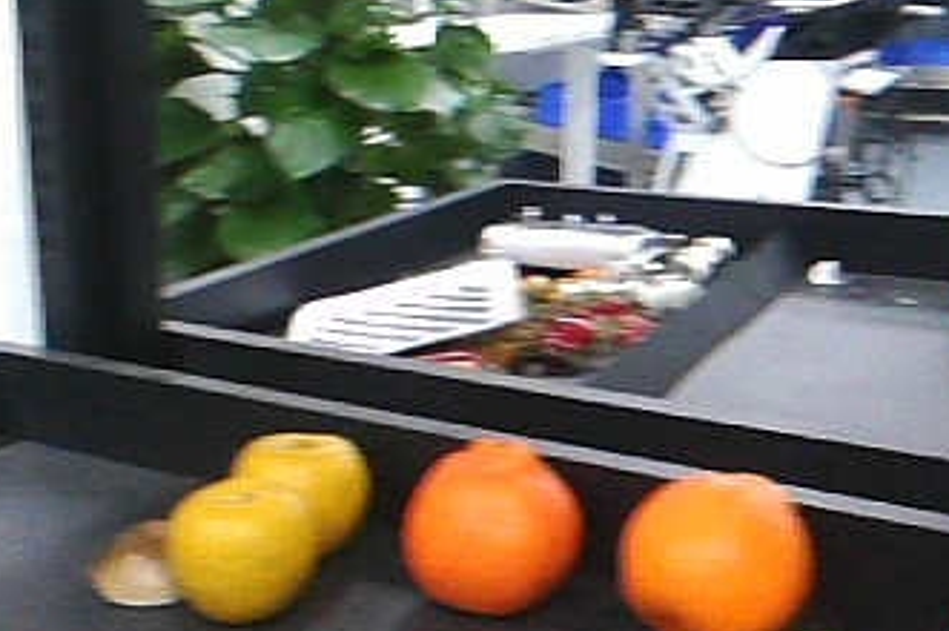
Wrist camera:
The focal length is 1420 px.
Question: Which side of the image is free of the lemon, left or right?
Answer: Right

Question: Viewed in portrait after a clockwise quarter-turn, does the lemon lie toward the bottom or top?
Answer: Top

